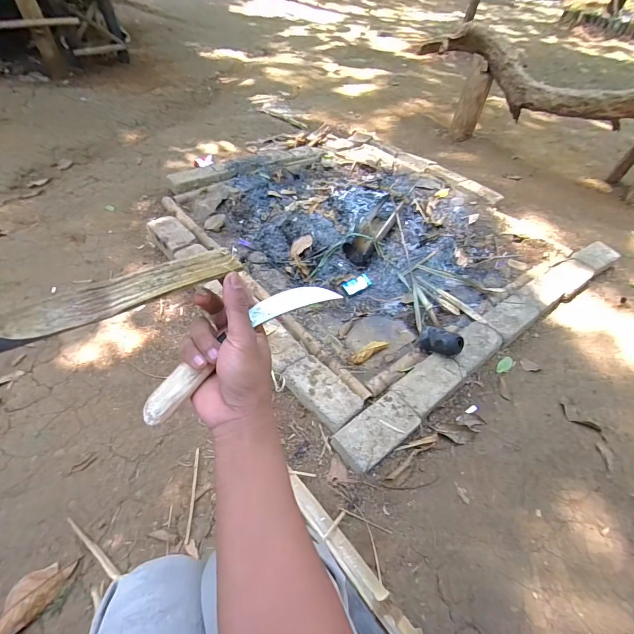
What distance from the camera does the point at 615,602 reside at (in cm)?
72.7

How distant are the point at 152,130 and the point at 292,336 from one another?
6.718 ft

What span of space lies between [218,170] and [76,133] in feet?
3.73

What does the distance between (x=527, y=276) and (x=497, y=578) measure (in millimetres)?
1069

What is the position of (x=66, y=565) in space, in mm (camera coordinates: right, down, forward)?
(-489, 483, 713)

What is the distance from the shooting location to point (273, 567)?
0.904 feet

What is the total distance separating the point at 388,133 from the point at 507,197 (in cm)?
105.8

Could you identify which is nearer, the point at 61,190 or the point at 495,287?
the point at 495,287

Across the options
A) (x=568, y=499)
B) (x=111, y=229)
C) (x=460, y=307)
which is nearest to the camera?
(x=568, y=499)

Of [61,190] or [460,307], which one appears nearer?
[460,307]

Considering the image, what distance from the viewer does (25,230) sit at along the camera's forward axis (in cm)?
147.5

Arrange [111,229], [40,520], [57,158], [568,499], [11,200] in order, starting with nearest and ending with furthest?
[40,520], [568,499], [111,229], [11,200], [57,158]

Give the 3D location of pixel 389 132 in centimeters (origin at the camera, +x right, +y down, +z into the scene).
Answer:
(52.3, -132.8, 263.8)

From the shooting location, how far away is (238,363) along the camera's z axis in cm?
30.9

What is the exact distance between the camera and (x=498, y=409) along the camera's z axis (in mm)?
1025

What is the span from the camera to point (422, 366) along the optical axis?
1.03 meters

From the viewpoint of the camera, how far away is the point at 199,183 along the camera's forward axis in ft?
5.42

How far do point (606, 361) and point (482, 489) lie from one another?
70.3 cm

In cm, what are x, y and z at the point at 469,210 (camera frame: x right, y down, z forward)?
(72.6, -50.6, 173.8)

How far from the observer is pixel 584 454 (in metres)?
0.95

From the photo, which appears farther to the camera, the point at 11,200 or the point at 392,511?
the point at 11,200

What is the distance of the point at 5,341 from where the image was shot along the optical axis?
0.25m

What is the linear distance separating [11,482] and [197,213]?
41.92 inches
